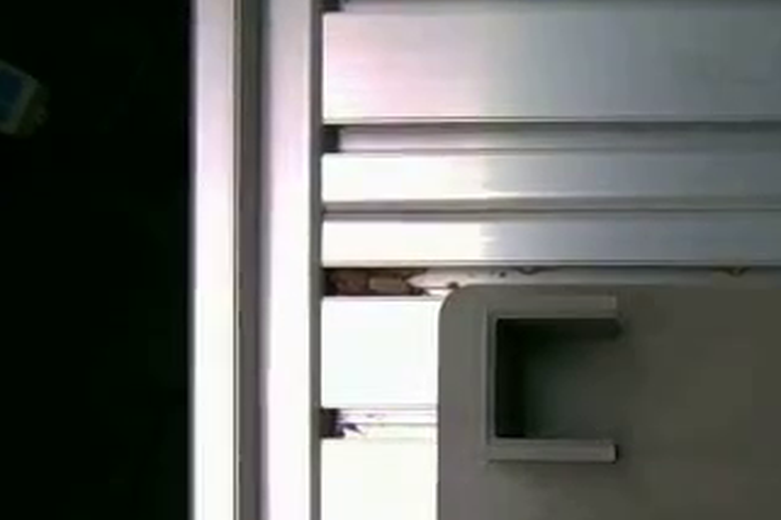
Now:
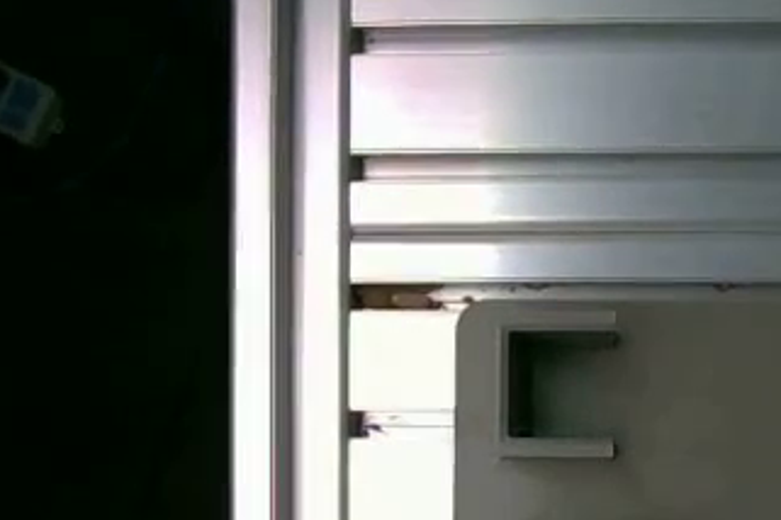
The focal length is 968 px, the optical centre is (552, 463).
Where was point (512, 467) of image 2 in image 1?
[500, 471]
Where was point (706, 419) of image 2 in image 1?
[717, 417]
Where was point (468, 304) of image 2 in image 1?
[452, 290]
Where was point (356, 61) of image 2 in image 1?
[329, 20]
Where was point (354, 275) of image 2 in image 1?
[326, 258]
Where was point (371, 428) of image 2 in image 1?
[345, 427]
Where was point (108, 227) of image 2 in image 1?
[93, 220]
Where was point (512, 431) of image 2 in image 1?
[499, 431]
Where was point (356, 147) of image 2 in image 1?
[329, 115]
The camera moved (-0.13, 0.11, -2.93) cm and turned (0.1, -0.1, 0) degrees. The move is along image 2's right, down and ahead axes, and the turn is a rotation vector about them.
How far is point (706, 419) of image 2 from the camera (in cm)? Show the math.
Same point in image 1: (717, 417)
Lens distortion: small
Without the rotation = (717, 417) rotated by (-0.1, 0.1, 0) degrees = (719, 419)
Parallax in x = 719 − 706 = 13 px
Pixels from centre = 719 − 552 = 167 px
Depth = (focal length × move right − pixels from centre × move ahead) / parallax = (968 × (-0.13) − 167 × (-2.93)) / 13 = (-125.84 − (-489.31)) / 13 = 363.47 / 13 = 28.0 cm
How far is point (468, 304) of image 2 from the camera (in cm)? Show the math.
Same point in image 1: (452, 290)
Lens distortion: small
Without the rotation = (452, 290) rotated by (-0.1, 0.1, 0) degrees = (454, 292)
Parallax in x = 454 − 468 = -14 px
Pixels from centre = 454 − 552 = -98 px
Depth = (focal length × move right − pixels from centre × move ahead) / parallax = (968 × (-0.13) − (-98) × (-2.93)) / (-14) = (-125.84 − 287.14) / (-14) = -412.98 / (-14) = 29.5 cm
